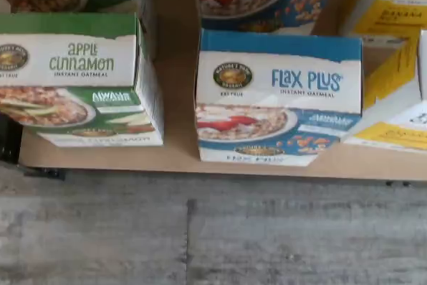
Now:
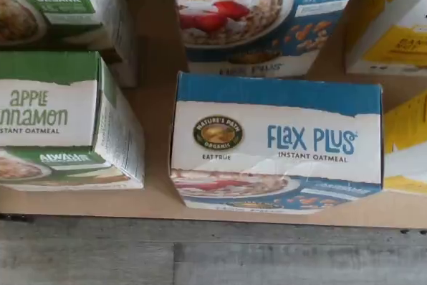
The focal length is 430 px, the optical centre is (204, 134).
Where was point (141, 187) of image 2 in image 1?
[161, 143]
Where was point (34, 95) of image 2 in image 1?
[86, 46]
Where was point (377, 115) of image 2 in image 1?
[359, 61]
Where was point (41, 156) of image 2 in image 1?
[94, 94]
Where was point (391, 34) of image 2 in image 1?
[375, 6]
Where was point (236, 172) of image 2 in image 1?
[247, 105]
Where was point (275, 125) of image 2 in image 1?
[278, 69]
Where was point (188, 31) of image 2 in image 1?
[205, 2]
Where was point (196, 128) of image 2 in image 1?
[215, 71]
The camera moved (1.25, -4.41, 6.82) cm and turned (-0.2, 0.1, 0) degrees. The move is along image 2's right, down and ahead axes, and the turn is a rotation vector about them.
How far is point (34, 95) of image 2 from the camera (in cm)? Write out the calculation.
In image 1: (86, 46)
Lens distortion: small
Corrected for the turn = (86, 46) rotated by (0.2, -0.1, 0) degrees = (85, 44)
Disparity in x = 85 - 34 = 51 px
Pixels from centre = 85 - 204 = -119 px
Depth = (focal length * move right - pixels from centre * move ahead) / disparity = (430 * 1.25 - (-119) * 6.82) / 51 = (537.5 - (-811.58)) / 51 = 1349.08 / 51 = 26.5 cm
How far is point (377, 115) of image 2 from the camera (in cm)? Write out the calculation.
In image 1: (359, 61)
Lens distortion: small
Corrected for the turn = (359, 61) rotated by (0.2, -0.1, 0) degrees = (358, 60)
Disparity in y = 60 - 115 = -55 px
Pixels from centre = 60 - 134 = -74 px
Depth = (focal length * move down - pixels from centre * move ahead) / disparity = (430 * (-4.41) - (-74) * 6.82) / (-55) = (-1896.3 - (-504.68)) / (-55) = -1391.62 / (-55) = 25.3 cm
